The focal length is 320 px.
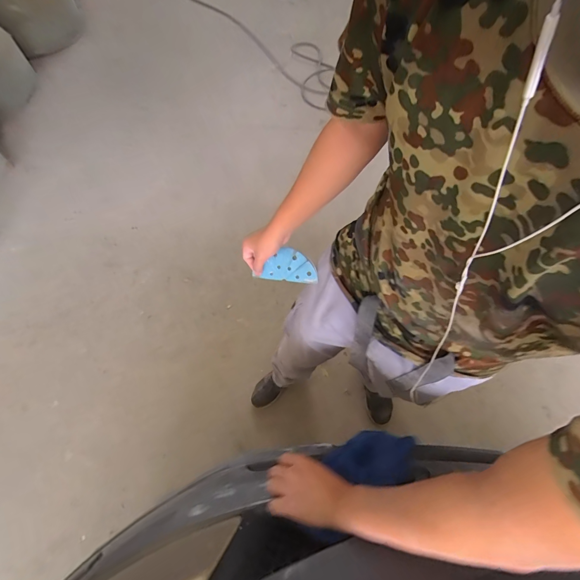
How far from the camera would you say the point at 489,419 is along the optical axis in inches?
48.19

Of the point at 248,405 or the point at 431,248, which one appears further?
the point at 248,405

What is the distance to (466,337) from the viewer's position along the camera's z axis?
40.1 centimetres

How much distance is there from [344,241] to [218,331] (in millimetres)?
929

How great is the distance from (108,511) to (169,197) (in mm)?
1377

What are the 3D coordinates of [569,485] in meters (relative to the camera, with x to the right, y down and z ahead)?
(0.195, 0.136, 0.222)

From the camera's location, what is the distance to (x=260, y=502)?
1.709 ft

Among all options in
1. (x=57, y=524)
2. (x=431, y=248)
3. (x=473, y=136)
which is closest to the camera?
(x=473, y=136)

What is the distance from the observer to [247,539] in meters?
0.462

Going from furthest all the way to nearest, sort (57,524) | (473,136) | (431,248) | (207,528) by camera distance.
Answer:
(57,524)
(207,528)
(431,248)
(473,136)

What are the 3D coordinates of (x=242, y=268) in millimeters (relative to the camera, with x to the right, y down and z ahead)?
(-223, -101, 1485)

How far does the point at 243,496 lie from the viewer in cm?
53.3

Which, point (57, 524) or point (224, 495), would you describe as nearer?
point (224, 495)

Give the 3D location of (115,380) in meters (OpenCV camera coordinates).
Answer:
(-0.720, 0.373, 1.310)

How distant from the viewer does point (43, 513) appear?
1139mm

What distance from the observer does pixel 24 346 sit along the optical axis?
1.350 meters

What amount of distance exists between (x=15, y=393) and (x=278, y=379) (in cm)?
110.9

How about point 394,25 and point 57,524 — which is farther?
point 57,524

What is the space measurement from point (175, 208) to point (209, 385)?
94.7 centimetres

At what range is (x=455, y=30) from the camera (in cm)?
21.1

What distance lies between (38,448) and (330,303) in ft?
4.400

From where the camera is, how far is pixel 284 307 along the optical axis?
1.407 metres

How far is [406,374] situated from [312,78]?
2.092 m
